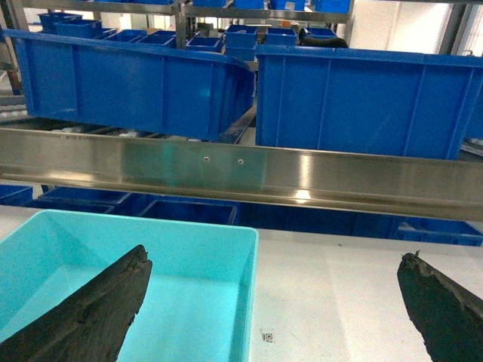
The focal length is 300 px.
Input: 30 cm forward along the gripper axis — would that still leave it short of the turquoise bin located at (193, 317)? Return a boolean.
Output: false
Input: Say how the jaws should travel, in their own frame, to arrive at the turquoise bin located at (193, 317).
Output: 8.4 cm to the left, 28.7 cm down and 18.7 cm forward
